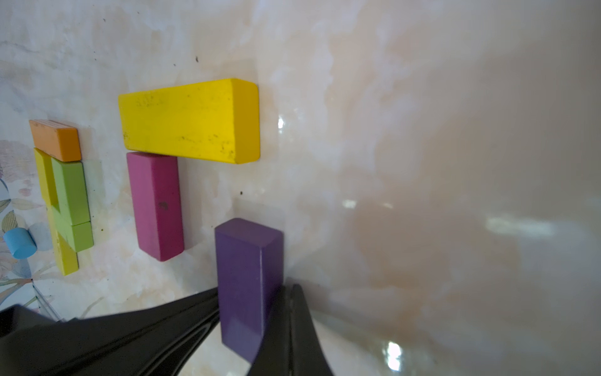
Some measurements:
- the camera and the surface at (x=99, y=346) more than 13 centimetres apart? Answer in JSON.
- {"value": false}
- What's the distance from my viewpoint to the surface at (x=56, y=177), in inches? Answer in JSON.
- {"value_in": 8}
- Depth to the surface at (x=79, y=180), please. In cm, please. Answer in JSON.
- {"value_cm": 21}
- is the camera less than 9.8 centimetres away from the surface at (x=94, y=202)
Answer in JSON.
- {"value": false}
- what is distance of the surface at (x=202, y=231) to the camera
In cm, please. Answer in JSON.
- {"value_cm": 13}
